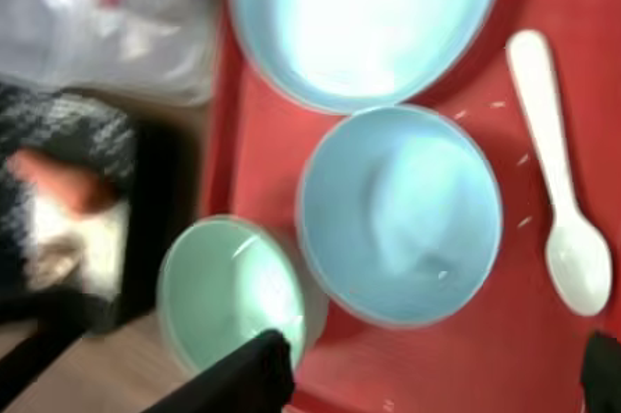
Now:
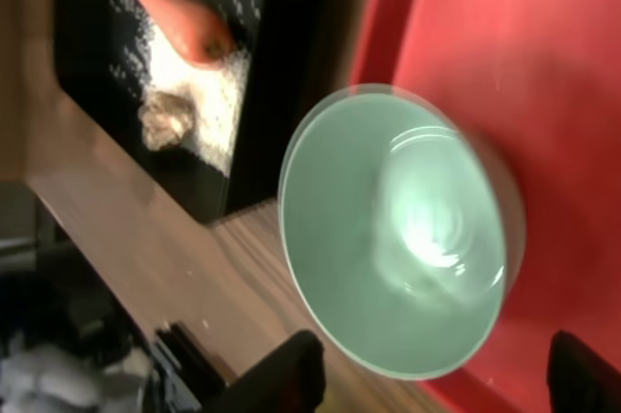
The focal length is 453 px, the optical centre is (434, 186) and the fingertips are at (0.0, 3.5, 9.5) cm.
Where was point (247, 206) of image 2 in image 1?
[133, 318]
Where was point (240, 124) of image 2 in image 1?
[125, 253]
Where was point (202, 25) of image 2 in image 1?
[86, 186]
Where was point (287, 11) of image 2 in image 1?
[152, 169]
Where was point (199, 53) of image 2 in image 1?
[84, 206]
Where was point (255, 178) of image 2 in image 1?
[137, 294]
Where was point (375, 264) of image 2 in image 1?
[237, 332]
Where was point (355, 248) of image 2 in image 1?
[223, 326]
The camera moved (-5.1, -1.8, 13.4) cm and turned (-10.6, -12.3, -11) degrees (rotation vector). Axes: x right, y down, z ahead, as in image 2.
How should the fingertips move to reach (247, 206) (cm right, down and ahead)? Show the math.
Match in image 1: (133, 318)
Lens distortion: small, but the shift is too small to rely on once the turn is undone
Estimated depth ≈ 27.9 cm
Right of the camera = (x − centre x) × depth / focal length = (247 − 434) × 27.9 / 453 = -11.5 cm
Down from the camera = (y − centre y) × depth / focal length = (206 − 186) × 27.9 / 453 = 1.2 cm
Offset = (right, down, depth) − fingertips = (-11.5, 1.2, 27.9) − (0.0, 3.5, 9.5) = (-11.5, -2.3, 18.4) cm
Between the fingers? no
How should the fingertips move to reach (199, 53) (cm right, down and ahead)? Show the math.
Match in image 1: (84, 206)
Lens distortion: small, but the shift is too small to rely on once the turn is undone
Estimated depth ≈ 27.7 cm
Right of the camera = (x − centre x) × depth / focal length = (199 − 434) × 27.7 / 453 = -14.4 cm
Down from the camera = (y − centre y) × depth / focal length = (53 − 186) × 27.7 / 453 = -8.1 cm
Offset = (right, down, depth) − fingertips = (-14.4, -8.1, 27.7) − (0.0, 3.5, 9.5) = (-14.4, -11.6, 18.2) cm
Between the fingers? no
